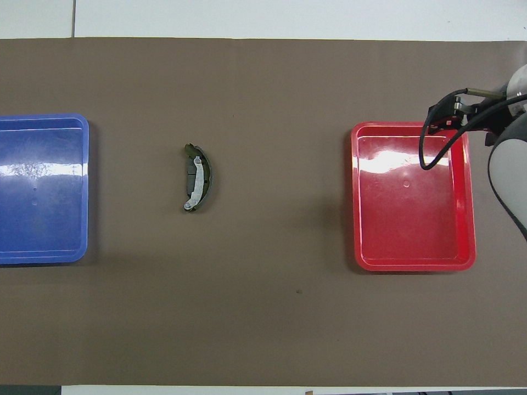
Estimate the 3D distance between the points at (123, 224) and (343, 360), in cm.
56.9
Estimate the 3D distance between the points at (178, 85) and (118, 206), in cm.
31.4
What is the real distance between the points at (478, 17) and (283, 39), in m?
0.480
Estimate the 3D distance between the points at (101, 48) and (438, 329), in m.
0.998
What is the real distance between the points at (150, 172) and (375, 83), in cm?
56.9
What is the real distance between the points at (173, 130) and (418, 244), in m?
0.615
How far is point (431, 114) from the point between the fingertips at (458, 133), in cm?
8.8
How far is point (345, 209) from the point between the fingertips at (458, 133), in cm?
29.9
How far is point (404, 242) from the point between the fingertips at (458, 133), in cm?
31.8
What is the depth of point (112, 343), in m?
0.820
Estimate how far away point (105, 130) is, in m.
0.881
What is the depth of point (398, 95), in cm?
88.3
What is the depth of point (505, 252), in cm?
84.3
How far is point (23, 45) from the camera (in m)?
0.907
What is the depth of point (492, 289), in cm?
84.0
